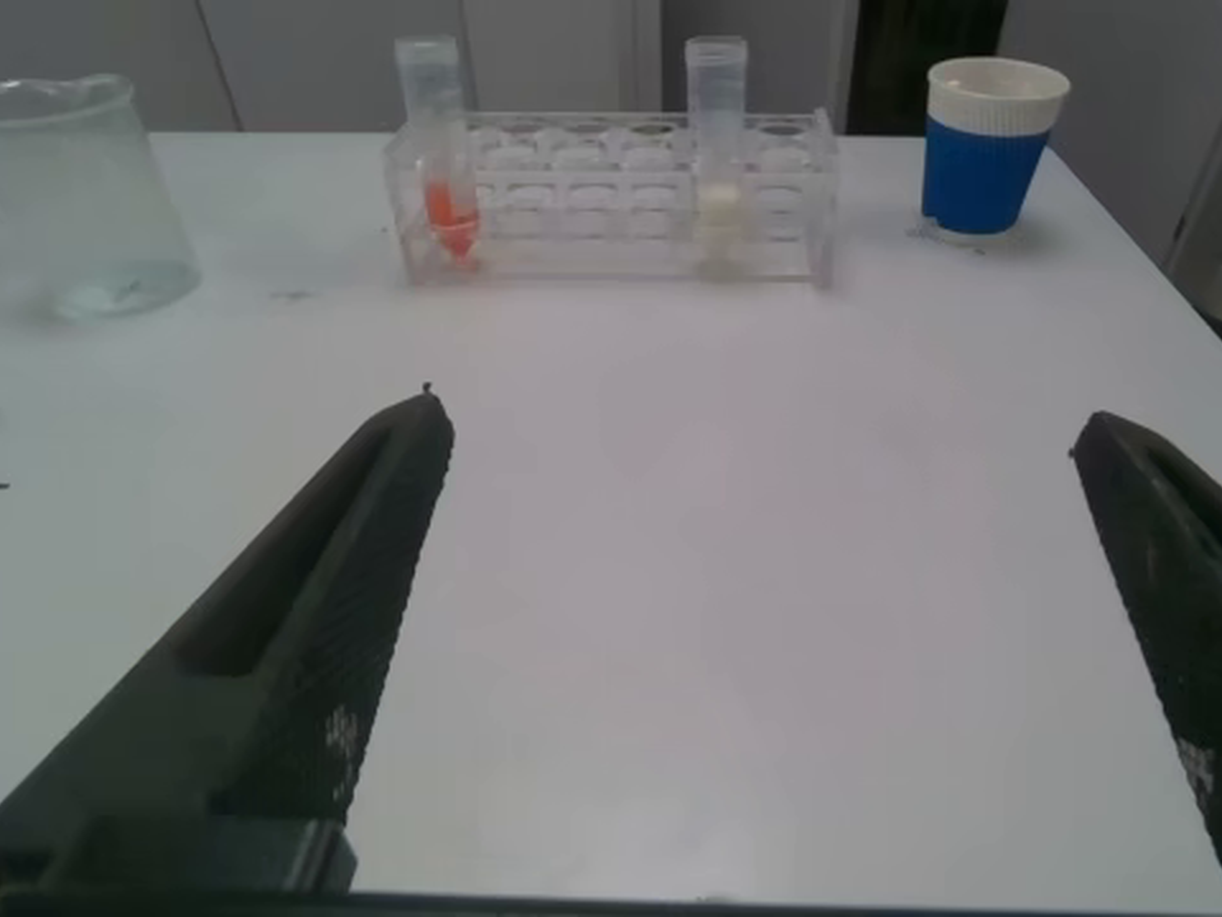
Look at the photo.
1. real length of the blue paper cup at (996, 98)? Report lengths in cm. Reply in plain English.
It measures roughly 9.7 centimetres.
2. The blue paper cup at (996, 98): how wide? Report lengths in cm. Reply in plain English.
About 6.2 centimetres across.
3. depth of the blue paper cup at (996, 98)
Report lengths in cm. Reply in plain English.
It's 44.2 centimetres away.
